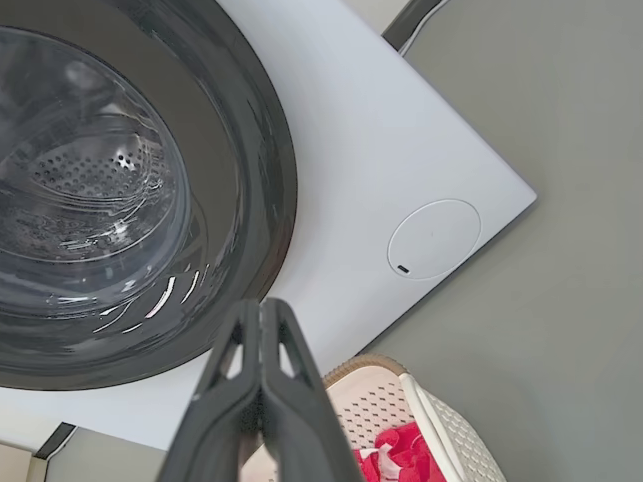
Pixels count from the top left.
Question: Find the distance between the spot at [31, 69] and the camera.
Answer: 39.7 cm.

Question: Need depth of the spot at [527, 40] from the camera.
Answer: It's 73.0 cm away.

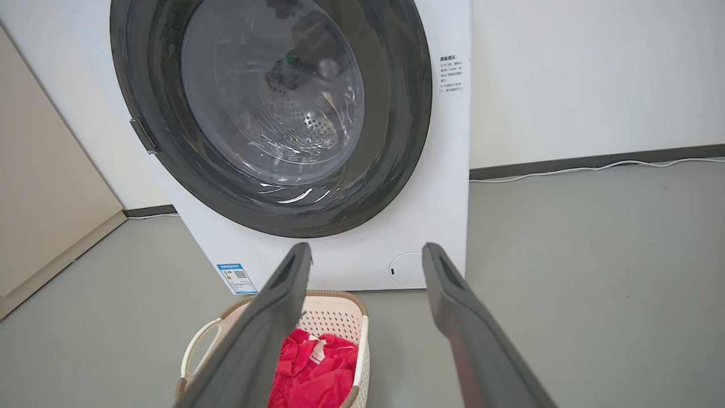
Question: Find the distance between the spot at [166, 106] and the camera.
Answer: 46.2 cm.

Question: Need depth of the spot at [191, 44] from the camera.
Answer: It's 42.3 cm away.

